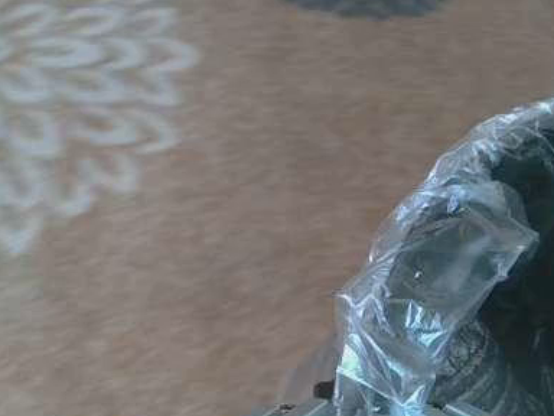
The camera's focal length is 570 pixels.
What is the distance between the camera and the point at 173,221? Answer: It's about 0.494 m away.
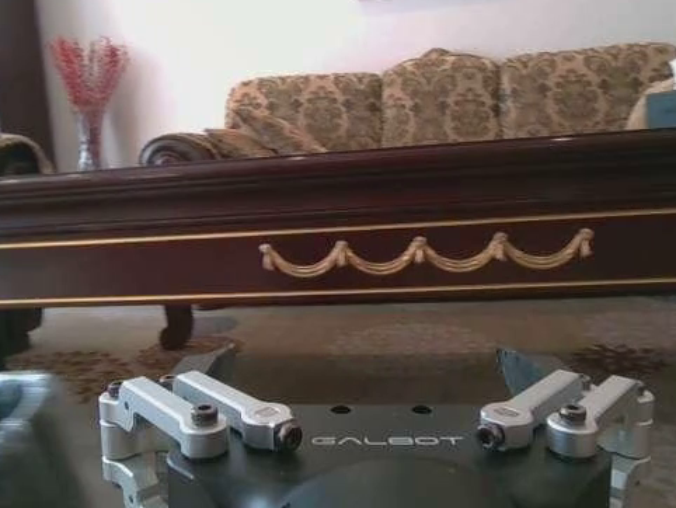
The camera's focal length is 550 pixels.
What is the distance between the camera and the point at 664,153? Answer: It's about 0.673 m away.
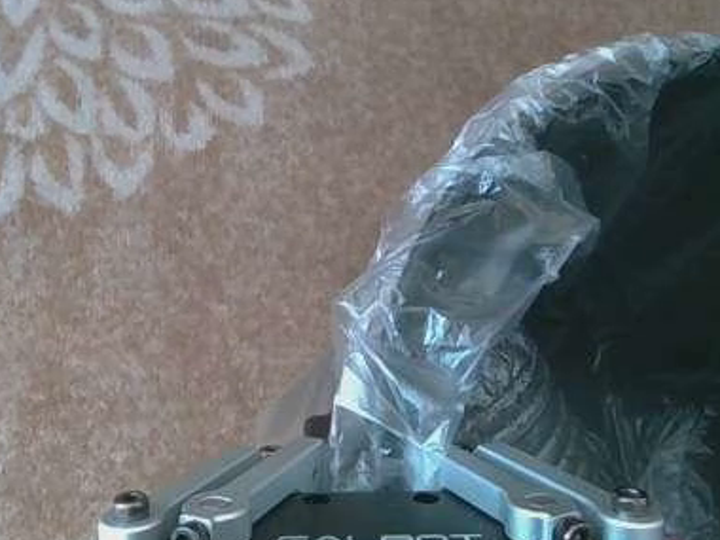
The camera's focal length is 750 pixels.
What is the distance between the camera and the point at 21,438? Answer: It's about 0.410 m away.
